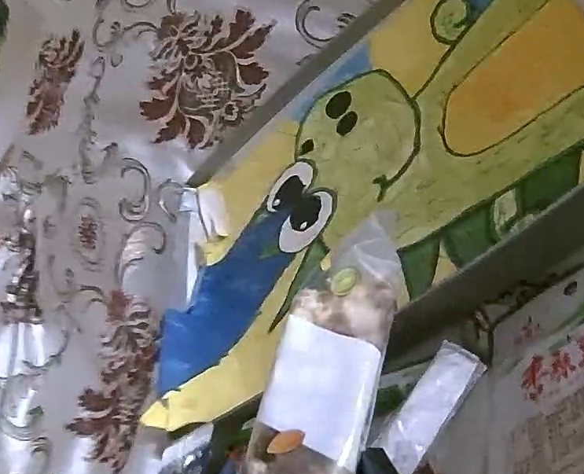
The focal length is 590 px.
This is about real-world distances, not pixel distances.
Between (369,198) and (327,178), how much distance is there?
0.180 feet

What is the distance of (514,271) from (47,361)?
526mm

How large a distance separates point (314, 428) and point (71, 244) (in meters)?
0.543

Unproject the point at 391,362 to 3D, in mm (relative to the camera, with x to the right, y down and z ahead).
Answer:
(48, 61, 277)

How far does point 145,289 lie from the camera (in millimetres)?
533

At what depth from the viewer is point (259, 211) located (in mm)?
463

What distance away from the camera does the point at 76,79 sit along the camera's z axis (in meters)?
0.680

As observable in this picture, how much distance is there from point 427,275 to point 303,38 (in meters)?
0.283

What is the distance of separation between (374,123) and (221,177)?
0.168 meters

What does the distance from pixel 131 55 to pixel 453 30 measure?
37.7cm

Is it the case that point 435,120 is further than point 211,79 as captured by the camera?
No

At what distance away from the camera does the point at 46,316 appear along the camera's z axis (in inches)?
25.05

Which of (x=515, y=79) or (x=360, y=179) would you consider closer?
(x=515, y=79)

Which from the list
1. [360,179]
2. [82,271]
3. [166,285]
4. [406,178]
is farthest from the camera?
[82,271]

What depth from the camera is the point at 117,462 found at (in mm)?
434

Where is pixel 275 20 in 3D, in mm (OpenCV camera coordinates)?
(-15, -201, 514)

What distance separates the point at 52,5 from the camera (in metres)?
0.964

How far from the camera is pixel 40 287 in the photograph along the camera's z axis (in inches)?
25.79

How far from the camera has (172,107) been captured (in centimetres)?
56.4

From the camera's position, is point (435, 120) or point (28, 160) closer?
point (435, 120)

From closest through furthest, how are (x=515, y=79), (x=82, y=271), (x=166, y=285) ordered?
1. (x=515, y=79)
2. (x=166, y=285)
3. (x=82, y=271)

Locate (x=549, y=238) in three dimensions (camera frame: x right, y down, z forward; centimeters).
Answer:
(10.4, -0.2, 22.2)

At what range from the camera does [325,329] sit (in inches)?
5.51
